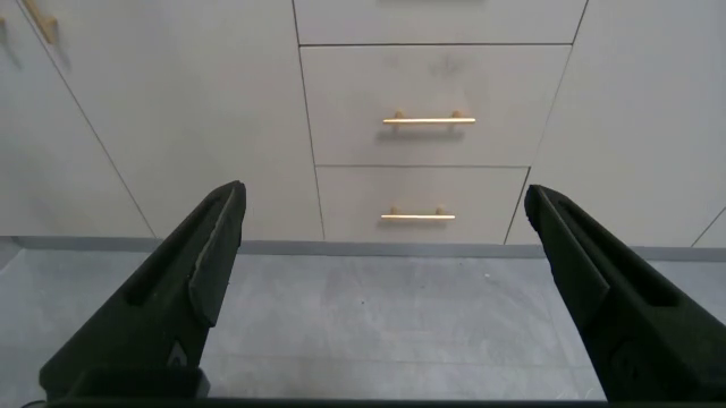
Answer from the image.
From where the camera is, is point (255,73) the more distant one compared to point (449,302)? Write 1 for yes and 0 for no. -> 0
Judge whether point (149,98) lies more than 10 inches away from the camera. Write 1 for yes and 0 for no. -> 1
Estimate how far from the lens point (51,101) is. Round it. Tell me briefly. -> Its depth is about 26 inches.
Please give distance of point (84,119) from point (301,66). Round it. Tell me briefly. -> They're about 17 inches apart.
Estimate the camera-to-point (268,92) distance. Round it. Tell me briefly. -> 25 inches from the camera.
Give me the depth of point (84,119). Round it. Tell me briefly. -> Depth: 27 inches.
